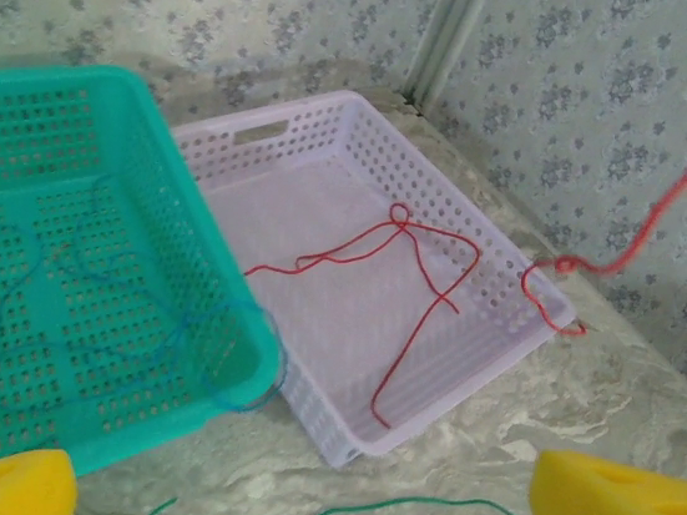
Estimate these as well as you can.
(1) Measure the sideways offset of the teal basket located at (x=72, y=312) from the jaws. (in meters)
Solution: left by 0.193
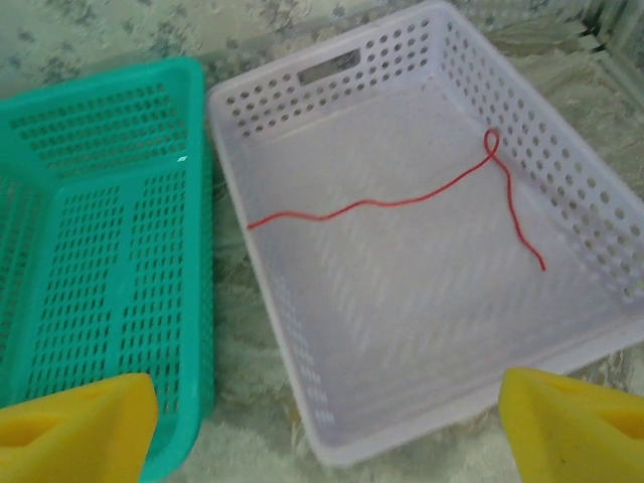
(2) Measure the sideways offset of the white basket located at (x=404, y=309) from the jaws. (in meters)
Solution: right by 0.067
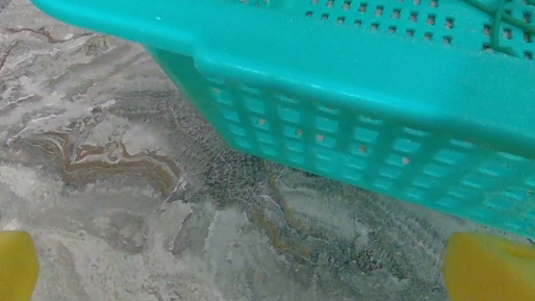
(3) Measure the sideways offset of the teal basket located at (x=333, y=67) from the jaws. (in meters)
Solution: right by 0.015
